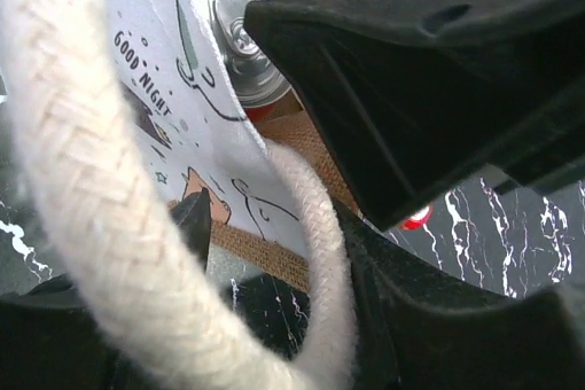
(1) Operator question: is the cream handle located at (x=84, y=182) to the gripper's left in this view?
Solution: yes
